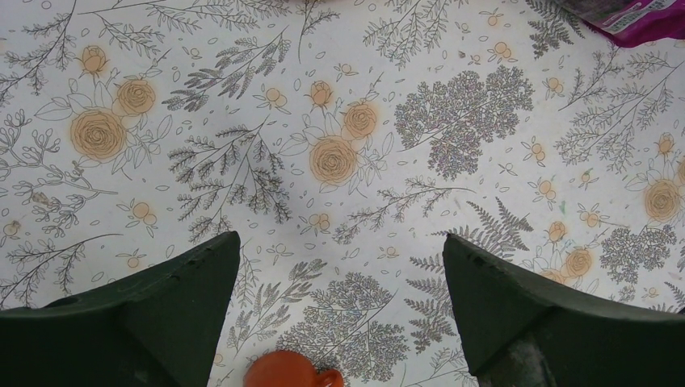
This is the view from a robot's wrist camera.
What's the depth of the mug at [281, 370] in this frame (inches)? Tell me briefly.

Close to 10.8 inches.

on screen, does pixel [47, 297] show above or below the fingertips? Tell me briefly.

In the camera image, pixel [47, 297] is below the fingertips.

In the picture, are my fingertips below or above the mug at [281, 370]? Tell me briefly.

The fingertips appear above the mug at [281, 370] in the picture.

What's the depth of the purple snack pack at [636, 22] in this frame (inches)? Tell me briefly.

Close to 11.3 inches.

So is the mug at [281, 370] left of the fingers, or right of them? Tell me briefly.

Looks like left.

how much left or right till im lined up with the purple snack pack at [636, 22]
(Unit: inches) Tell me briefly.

About 9.6 inches right, I think.

